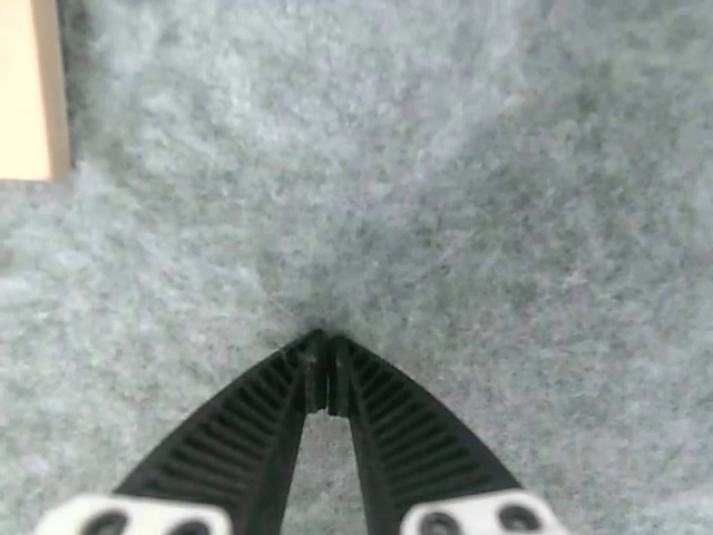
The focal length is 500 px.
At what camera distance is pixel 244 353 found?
0.119 metres

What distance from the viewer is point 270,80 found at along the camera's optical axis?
103mm

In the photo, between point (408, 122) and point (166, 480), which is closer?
point (166, 480)

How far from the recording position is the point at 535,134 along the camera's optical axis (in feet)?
0.348

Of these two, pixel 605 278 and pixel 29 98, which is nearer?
pixel 29 98

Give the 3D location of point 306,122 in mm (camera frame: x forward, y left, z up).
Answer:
(105, 9, 29)

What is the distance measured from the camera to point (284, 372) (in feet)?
0.351

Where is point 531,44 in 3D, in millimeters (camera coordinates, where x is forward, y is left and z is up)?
(101, -36, 44)

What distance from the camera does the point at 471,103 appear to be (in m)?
0.104

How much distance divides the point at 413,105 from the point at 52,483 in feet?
0.414

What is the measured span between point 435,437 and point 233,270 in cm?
5.5

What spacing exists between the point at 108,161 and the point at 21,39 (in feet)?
0.085

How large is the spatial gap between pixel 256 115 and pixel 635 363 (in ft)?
0.342

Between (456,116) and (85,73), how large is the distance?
76mm

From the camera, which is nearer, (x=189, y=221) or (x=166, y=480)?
(x=166, y=480)

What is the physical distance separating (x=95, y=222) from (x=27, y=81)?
30mm

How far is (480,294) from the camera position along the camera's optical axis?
0.116 m

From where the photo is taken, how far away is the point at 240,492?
0.081 metres

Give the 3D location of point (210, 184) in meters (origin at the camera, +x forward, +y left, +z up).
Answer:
(0.108, 0.030, 0.017)

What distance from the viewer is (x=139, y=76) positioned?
103mm

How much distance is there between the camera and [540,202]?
0.360 feet
